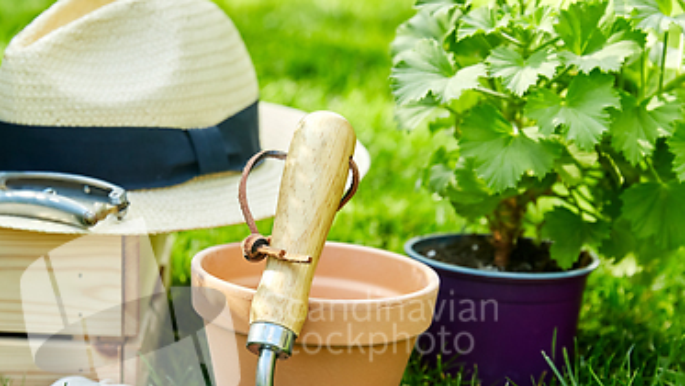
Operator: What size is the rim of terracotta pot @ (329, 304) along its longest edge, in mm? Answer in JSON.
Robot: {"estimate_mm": 149}
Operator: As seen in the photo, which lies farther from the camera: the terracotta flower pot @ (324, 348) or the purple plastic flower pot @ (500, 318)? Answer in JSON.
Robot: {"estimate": "purple plastic flower pot"}
